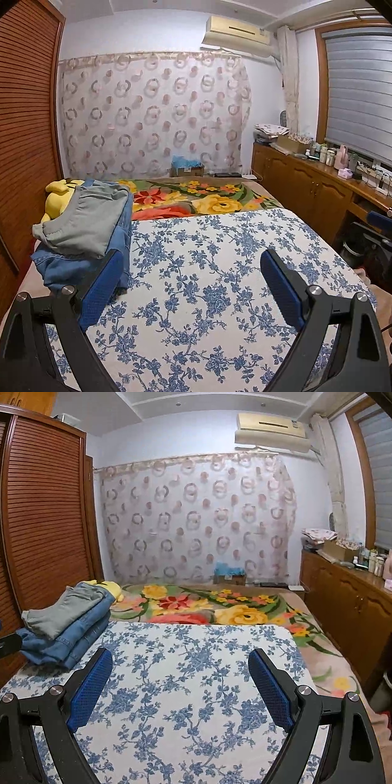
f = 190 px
Q: Of point column 47, row 608 and the slatted wardrobe at pixel column 35, row 511, is the latter farther from the camera? Reply YES or NO.
A: YES
Q: What's the distance from my viewpoint to the bright floral blanket at pixel column 213, row 607? No need to be exact.
A: 1237 mm
Q: Point column 65, row 618 is how far from the camera? No need to be exact.
A: 411 mm
Q: Point column 281, row 524 nearer to the lens than point column 171, row 764? Reply YES or NO.
A: NO
Q: depth check: point column 215, row 712 beyond point column 177, row 504? Reply YES or NO.
A: NO
Q: Report the depth value at point column 165, row 449. No need to be exact.
A: 1810 mm
Q: Kindly provide the distance between point column 281, row 524 and point column 47, row 608. No need to be exact.
A: 2176 mm
Q: Kindly provide the distance between the slatted wardrobe at pixel column 35, row 511 and the bright floral blanket at pixel column 213, row 607. No need to be exact.
A: 1258 mm
